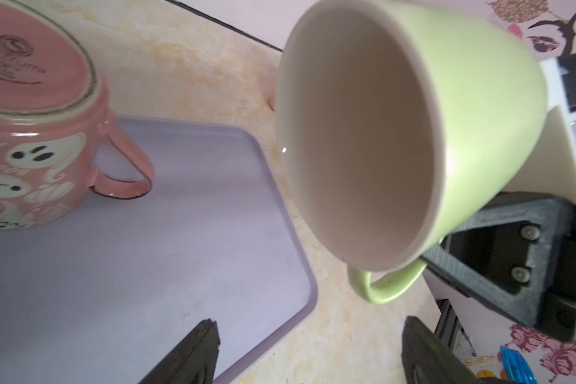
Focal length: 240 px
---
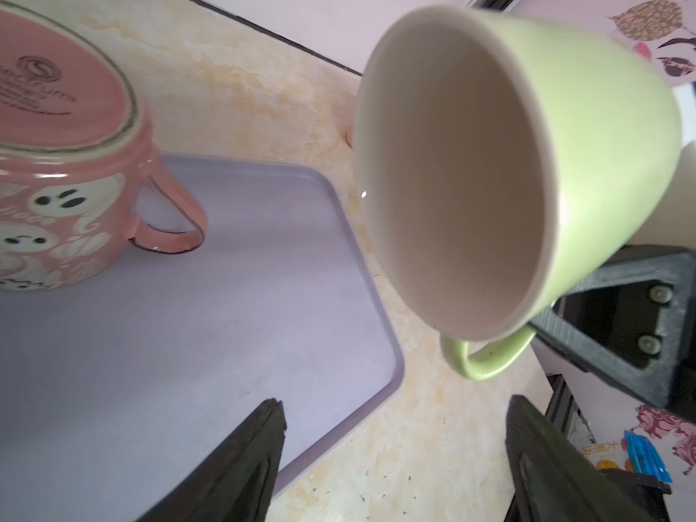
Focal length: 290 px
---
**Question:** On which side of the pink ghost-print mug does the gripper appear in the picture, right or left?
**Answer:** right

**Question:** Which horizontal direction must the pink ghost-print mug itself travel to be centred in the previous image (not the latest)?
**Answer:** right

